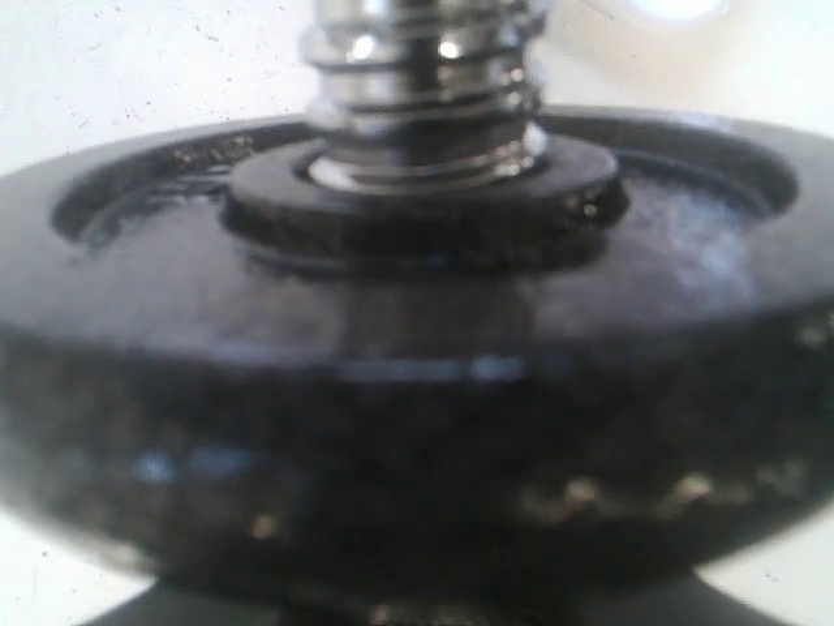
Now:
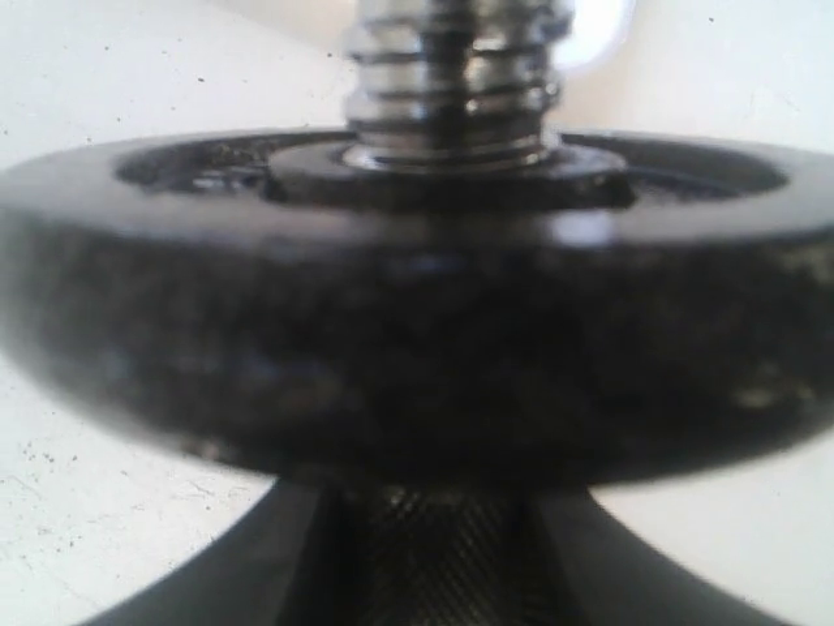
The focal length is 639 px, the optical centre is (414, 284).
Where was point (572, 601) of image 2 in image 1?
on the gripper
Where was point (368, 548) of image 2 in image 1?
moved
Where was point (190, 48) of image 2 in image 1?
out of view
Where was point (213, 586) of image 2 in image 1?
on the gripper
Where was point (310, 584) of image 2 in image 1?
on the gripper
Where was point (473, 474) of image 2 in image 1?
moved
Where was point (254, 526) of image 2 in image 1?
on the gripper
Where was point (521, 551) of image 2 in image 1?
on the gripper
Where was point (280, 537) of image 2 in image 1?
on the gripper
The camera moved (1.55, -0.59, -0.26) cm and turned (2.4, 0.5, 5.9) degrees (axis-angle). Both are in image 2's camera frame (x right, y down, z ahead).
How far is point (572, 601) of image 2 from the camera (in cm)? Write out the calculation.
Match in image 1: it moves with the camera, so can't triangulate
Depth ~ 6.2 cm
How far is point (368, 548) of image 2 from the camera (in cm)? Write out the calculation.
Match in image 1: it moved, so can't triangulate
Depth ~ 8.4 cm
